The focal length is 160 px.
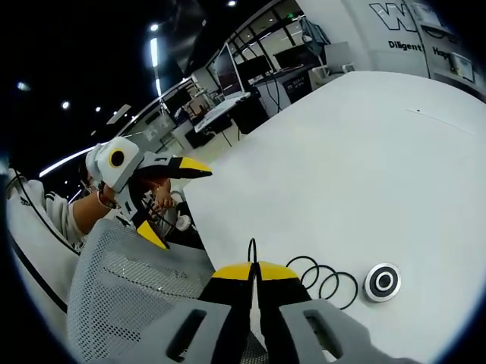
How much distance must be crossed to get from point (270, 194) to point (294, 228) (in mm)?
89

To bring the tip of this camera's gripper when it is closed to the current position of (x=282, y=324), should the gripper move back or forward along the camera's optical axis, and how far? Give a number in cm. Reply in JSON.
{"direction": "back", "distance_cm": 8.2}

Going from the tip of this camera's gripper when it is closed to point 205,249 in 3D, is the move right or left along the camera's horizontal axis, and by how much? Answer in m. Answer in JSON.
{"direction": "left", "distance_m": 0.080}

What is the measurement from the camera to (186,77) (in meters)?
4.121

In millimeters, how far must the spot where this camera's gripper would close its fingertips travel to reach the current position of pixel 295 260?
77

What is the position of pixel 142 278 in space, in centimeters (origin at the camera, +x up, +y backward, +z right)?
(-12.1, -15.2, -14.2)

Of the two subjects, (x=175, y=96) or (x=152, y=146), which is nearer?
(x=175, y=96)

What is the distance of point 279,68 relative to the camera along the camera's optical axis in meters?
3.048

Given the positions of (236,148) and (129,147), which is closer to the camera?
(129,147)

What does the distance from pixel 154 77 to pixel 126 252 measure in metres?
4.908

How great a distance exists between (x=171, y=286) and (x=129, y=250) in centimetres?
7.9

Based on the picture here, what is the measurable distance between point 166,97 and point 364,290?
5.897m

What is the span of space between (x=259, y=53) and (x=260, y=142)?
4230mm

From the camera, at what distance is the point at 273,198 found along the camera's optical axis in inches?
10.67

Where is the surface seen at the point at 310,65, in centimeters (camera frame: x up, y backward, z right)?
(166.2, -162.6, 82.3)

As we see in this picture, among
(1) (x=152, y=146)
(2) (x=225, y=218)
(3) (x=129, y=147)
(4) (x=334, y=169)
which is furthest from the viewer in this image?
(1) (x=152, y=146)

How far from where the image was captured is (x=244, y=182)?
34.4cm

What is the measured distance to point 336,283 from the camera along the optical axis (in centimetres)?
13.1

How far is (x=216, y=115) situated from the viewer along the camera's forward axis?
56.6cm

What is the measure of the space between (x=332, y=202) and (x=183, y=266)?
24.3 cm

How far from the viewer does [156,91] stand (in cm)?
380.7

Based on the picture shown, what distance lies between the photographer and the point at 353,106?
358 millimetres

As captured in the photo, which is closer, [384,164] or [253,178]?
[384,164]

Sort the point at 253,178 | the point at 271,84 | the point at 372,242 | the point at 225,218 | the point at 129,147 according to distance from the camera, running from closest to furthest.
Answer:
the point at 372,242 → the point at 129,147 → the point at 225,218 → the point at 253,178 → the point at 271,84

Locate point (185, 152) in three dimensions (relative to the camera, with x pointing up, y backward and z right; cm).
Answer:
(85.2, -371.6, -158.9)

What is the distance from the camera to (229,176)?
1.295 ft

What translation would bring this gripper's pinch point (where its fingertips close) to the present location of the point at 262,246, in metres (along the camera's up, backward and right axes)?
(-0.021, -0.088, 0.013)
